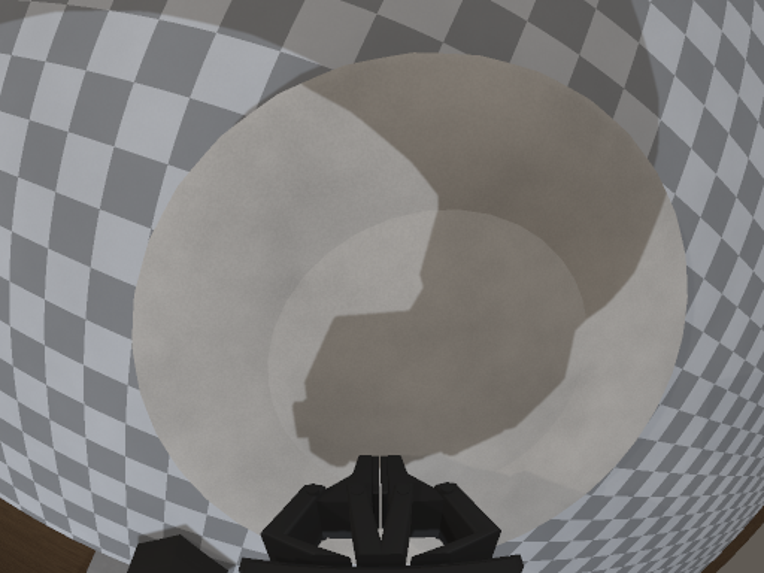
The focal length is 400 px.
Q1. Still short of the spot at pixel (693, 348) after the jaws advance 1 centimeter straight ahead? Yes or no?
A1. yes

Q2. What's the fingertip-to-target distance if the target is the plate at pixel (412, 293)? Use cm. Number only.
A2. 7.4

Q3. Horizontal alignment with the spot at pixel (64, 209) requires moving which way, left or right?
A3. left

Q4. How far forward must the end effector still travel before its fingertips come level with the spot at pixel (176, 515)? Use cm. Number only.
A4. 0.6

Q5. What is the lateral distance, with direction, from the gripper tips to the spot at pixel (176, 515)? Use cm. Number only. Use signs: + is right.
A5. -10.8

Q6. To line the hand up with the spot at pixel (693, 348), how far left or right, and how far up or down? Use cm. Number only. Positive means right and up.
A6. +16.7, +3.3

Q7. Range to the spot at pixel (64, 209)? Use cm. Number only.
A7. 11.2

